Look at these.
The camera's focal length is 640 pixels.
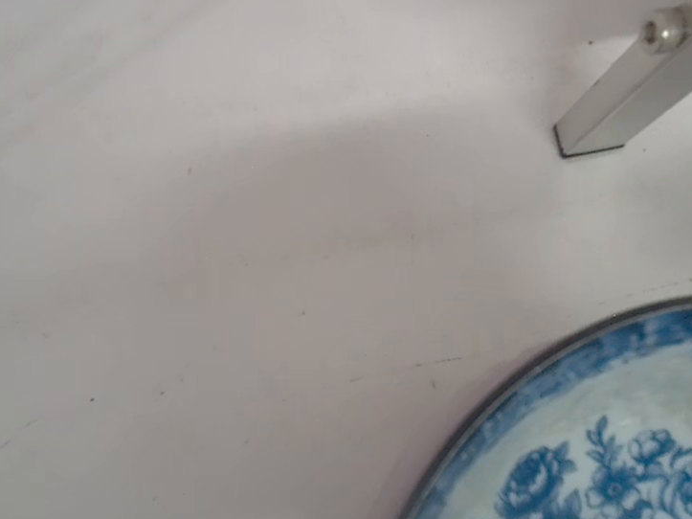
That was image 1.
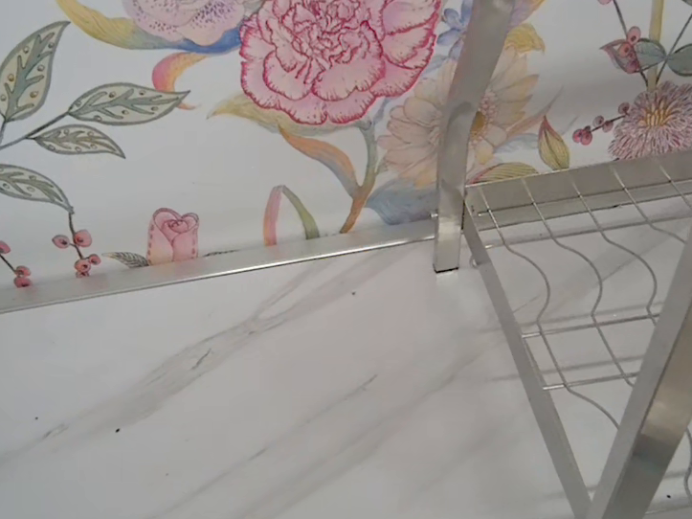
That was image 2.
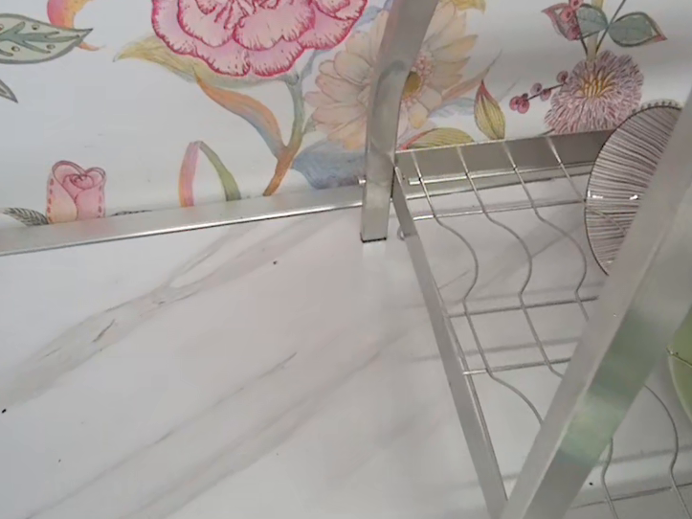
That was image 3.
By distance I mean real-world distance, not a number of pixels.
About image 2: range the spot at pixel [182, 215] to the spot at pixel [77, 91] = 13.2 cm.
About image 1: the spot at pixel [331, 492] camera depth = 16.5 cm.
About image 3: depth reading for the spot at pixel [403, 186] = 48.7 cm.
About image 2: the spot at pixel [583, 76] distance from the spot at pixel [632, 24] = 5.1 cm.
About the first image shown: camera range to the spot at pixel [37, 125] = 17.4 cm.
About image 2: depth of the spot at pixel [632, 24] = 53.5 cm.
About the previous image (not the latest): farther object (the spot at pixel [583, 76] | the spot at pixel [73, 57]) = The spot at pixel [583, 76].
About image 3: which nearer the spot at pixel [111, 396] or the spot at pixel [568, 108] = The spot at pixel [111, 396].
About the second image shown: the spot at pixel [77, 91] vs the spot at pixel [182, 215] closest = The spot at pixel [77, 91].
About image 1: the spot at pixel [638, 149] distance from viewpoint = 19.0 cm.
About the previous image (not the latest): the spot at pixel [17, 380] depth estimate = 49.7 cm.
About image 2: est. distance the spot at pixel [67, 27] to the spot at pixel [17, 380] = 25.1 cm.
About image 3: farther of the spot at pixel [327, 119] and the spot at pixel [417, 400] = The spot at pixel [327, 119].
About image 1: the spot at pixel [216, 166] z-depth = 17.7 cm.
